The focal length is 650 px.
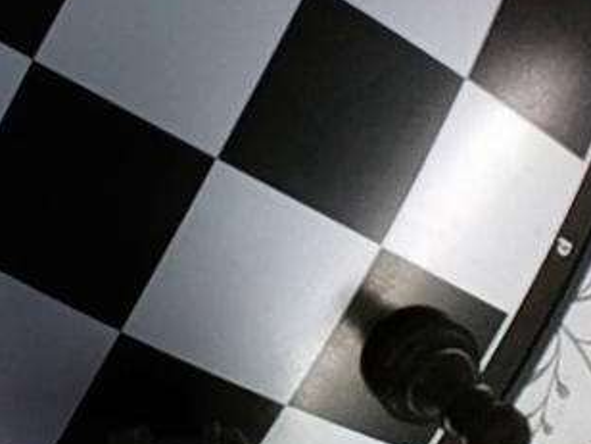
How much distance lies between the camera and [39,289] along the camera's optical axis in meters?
0.096

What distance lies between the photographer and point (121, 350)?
0.102m

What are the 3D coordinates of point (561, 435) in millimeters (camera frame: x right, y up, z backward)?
(69, -55, -154)

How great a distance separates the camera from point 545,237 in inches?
4.69

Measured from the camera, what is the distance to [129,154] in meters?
0.095

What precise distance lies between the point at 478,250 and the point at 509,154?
18 millimetres

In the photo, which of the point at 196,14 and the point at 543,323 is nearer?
the point at 196,14

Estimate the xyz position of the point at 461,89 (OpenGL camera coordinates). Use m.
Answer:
(0.029, 0.022, -0.108)

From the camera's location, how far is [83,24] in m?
0.090

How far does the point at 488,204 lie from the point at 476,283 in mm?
14

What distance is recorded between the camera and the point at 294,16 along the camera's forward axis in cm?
9.8

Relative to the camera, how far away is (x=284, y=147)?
0.102 meters

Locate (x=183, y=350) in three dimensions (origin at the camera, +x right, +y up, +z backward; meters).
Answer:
(-0.018, -0.021, -0.104)

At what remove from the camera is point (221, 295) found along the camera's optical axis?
10.4 cm

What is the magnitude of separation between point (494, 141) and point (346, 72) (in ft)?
0.099

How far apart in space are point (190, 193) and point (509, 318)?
6.5cm

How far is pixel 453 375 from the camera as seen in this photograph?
4.07 inches

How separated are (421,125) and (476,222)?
0.068ft

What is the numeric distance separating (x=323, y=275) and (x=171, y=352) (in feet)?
0.090

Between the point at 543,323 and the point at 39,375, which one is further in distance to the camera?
the point at 543,323
